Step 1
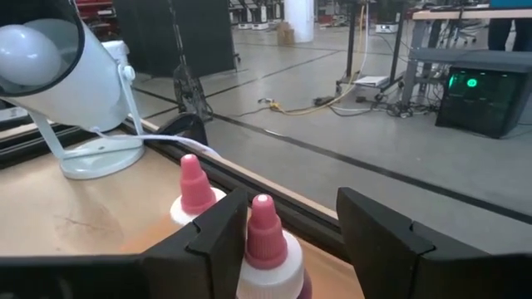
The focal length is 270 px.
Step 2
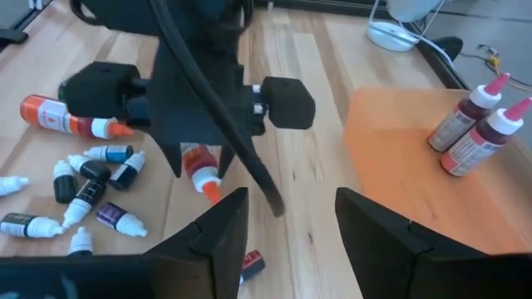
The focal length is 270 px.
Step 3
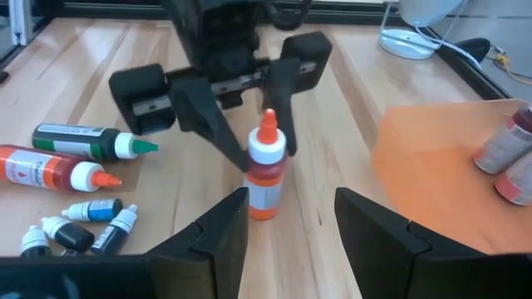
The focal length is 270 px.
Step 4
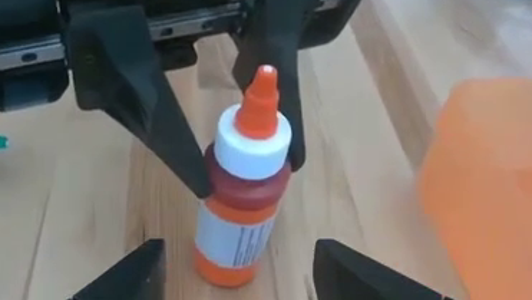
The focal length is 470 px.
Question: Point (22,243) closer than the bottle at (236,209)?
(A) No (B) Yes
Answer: (A) No

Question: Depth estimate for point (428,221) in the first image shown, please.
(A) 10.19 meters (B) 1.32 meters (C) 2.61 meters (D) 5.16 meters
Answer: (B) 1.32 meters

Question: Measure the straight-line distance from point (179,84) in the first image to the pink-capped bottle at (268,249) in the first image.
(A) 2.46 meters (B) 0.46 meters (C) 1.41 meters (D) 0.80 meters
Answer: (A) 2.46 meters

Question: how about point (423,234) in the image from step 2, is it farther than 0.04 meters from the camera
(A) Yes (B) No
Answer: (A) Yes

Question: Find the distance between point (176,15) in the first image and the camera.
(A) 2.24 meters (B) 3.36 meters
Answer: (B) 3.36 meters

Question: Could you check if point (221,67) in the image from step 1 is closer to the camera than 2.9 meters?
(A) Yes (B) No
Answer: (B) No

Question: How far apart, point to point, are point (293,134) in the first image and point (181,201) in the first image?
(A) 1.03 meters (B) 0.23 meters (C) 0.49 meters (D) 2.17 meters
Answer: (D) 2.17 meters

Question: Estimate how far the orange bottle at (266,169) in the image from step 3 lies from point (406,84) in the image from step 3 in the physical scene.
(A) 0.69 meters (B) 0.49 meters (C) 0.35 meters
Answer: (C) 0.35 meters

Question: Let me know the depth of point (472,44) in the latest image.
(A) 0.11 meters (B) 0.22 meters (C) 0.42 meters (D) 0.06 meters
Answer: (C) 0.42 meters

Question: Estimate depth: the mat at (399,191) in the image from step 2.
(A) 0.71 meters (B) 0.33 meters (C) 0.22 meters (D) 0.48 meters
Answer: (B) 0.33 meters

